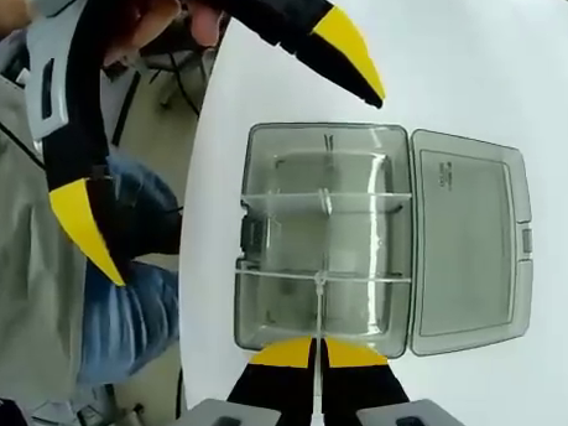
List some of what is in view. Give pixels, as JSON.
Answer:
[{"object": "clear plastic compartment box", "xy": [244, 291]}, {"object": "thin clear divider", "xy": [319, 306]}]

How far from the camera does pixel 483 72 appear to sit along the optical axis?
206 mm

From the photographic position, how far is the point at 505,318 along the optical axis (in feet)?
0.478

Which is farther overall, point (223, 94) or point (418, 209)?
point (223, 94)

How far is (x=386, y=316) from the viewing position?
0.186 meters

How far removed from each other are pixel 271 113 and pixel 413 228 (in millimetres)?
168

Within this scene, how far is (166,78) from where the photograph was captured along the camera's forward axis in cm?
125.9

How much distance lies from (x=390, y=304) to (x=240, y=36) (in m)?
0.343

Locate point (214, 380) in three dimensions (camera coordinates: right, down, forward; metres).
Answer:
(-0.070, 0.157, 0.204)

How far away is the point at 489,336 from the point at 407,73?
26.0 cm

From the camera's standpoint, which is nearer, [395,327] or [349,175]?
[395,327]

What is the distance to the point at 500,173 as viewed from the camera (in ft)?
0.556

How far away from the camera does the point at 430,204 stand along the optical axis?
17.4cm

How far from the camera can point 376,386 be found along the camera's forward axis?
63 millimetres

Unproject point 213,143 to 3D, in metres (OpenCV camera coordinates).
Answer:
(-0.071, -0.070, 0.249)

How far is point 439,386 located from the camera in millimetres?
162

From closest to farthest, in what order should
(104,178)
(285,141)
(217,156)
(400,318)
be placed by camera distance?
(104,178)
(400,318)
(285,141)
(217,156)

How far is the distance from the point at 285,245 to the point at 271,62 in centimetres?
19.9
